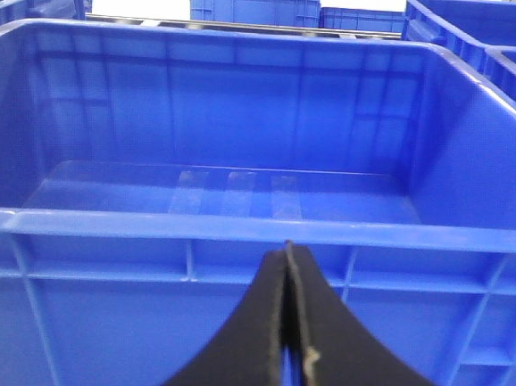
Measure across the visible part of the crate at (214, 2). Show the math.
Actual span ≈ 41.5 cm
Edges: (190, 0), (319, 9)
Span in pixels = √((319 - 190)² + (9 - 0)²) = 129 px
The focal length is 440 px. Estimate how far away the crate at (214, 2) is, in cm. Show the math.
Depth = focal length · actual span / span in pixels = 440 · 41.5 / 129 = 141.6 cm
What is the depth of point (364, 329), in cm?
7.7
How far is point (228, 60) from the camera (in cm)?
45.2
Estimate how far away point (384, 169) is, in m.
0.523
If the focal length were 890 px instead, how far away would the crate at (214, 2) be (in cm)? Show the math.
Depth = focal length · actual span / span in pixels = 890 · 41.5 / 129 = 286.3 cm
